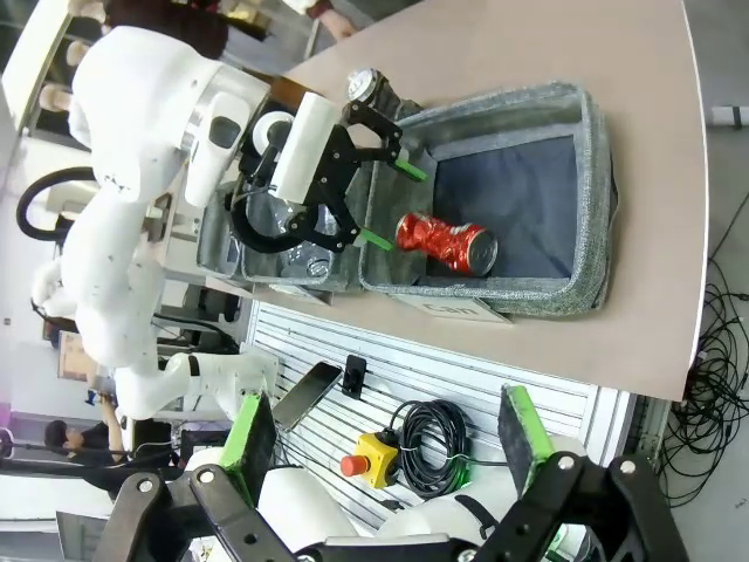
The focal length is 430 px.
1. I'm wondering whether the red can seen at [447, 241] is less wide than 9 centimeters. Answer yes or no.
yes
2. Which lies at a shorter distance from the camera: the yellow stop button seen at [372, 454] or the red can seen at [447, 241]?
the red can
3. In the real world, how long is the red can seen at [447, 241]?
12.1 centimeters
